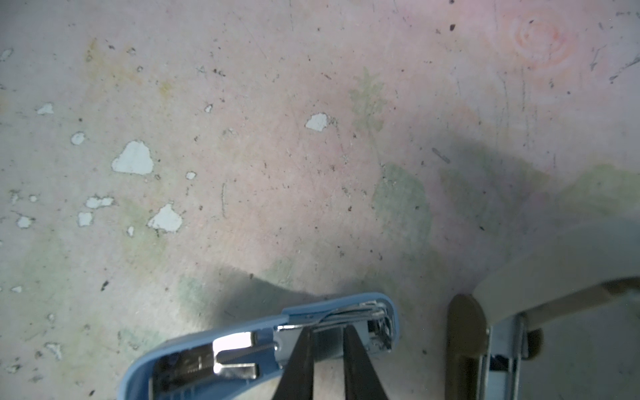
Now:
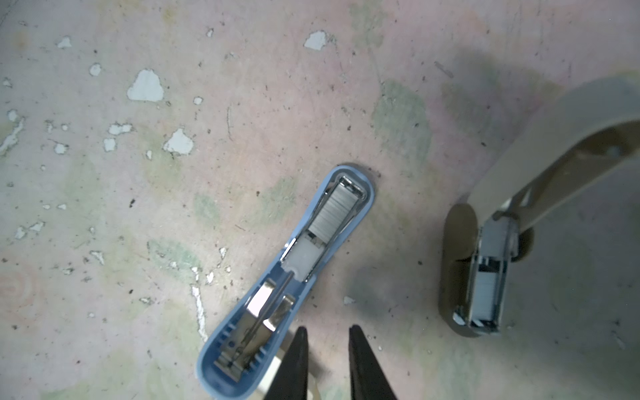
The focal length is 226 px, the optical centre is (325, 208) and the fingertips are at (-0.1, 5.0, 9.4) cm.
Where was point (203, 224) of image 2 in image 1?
[188, 310]
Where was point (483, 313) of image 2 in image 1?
out of view
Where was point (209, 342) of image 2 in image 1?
out of view
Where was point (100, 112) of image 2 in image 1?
[78, 184]
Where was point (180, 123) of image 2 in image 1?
[169, 198]
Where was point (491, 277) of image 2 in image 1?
[501, 377]
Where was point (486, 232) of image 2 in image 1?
[495, 332]
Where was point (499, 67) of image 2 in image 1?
[491, 155]
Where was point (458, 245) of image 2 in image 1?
[466, 343]
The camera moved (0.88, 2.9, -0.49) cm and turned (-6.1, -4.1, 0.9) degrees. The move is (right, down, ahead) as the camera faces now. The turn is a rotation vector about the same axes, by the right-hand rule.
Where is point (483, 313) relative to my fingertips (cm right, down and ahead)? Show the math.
In image 1: out of view, so can't triangulate
Depth ~ 11.3 cm
Right of the camera ~ 7.9 cm
Down from the camera ~ 4.9 cm
From the fingertips = (right, down, depth) - fingertips = (7.9, 4.9, 11.3) - (-0.1, 5.0, 9.4) = (8.0, -0.1, 1.9) cm
Would the fingertips close on that exact spot? no
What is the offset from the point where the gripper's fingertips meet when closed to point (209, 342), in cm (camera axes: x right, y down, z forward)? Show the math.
In image 1: out of view, so can't triangulate
Depth ~ 9.9 cm
Right of the camera ~ -5.1 cm
Down from the camera ~ 5.5 cm
From the fingertips = (right, down, depth) - fingertips = (-5.1, 5.5, 9.9) - (-0.1, 5.0, 9.4) = (-5.0, 0.5, 0.5) cm
Would the fingertips close on that exact spot? maybe
